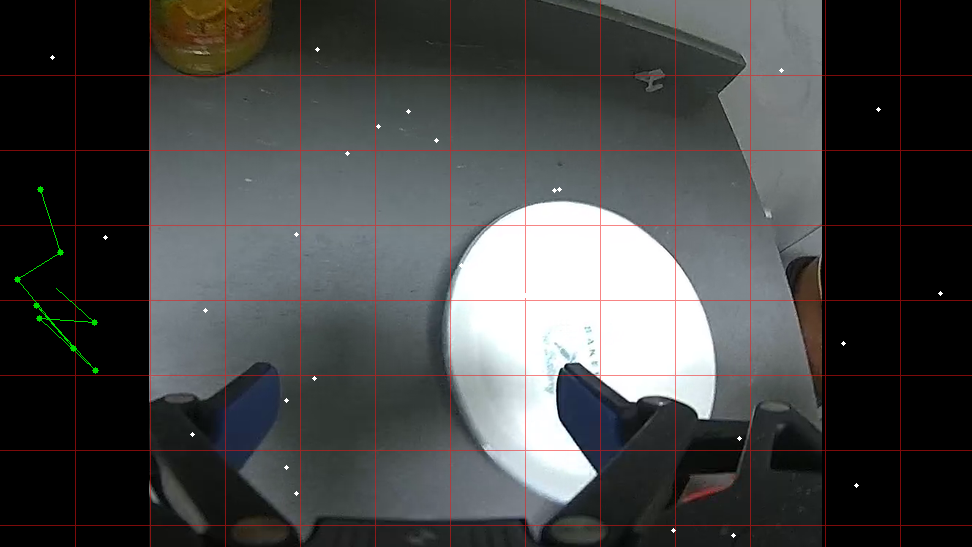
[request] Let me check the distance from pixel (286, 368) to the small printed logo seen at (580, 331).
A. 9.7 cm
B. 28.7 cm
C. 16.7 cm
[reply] C. 16.7 cm
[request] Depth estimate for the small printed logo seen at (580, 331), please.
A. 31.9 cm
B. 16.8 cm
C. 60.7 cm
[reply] A. 31.9 cm
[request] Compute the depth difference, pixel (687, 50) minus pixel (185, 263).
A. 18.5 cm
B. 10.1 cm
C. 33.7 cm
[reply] A. 18.5 cm
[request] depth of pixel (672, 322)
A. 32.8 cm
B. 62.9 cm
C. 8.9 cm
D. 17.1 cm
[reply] A. 32.8 cm
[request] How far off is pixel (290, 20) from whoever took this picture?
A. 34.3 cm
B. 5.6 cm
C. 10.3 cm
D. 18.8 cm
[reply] A. 34.3 cm
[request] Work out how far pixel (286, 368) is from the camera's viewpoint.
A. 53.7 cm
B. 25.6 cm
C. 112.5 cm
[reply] B. 25.6 cm
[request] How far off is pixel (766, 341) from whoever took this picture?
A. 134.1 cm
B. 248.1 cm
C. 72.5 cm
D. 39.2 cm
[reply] D. 39.2 cm
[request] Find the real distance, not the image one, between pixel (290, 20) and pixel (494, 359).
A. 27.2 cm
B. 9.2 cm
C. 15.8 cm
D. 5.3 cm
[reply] A. 27.2 cm
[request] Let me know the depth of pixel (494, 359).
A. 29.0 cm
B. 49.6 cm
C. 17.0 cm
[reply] A. 29.0 cm
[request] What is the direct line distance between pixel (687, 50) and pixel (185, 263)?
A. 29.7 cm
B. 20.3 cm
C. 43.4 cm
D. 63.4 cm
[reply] C. 43.4 cm
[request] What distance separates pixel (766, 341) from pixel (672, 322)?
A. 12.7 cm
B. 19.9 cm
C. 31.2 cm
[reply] A. 12.7 cm
